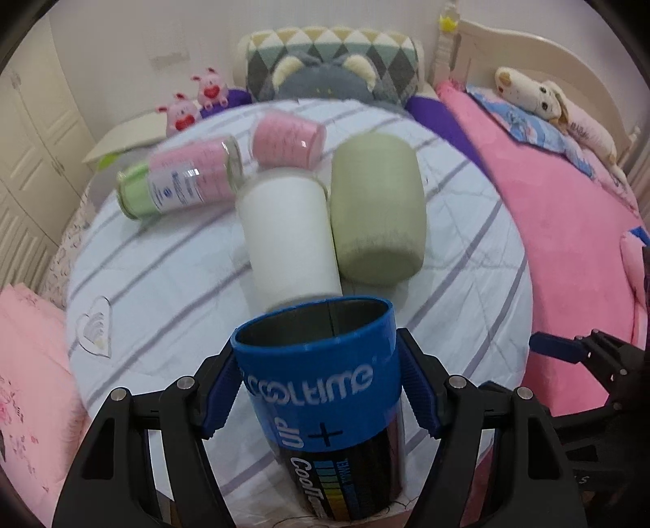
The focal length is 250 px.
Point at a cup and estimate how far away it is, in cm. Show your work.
Position in the image: (283, 211)
Edge pixels: (246, 245), (330, 227)
Span in pixels = sqrt((330 - 246)**2 + (245 - 227)**2) = 86 px
Physical span ~ 5.6 cm
Distance = focal length * physical span / span in pixels = 250 * 5.6 / 86 = 16.3 cm
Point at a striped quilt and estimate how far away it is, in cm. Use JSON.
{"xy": [159, 292], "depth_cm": 19.0}
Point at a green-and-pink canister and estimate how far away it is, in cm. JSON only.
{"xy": [197, 173], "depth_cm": 19.6}
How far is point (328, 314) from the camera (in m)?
0.12
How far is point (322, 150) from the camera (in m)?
0.28
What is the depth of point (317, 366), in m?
0.07
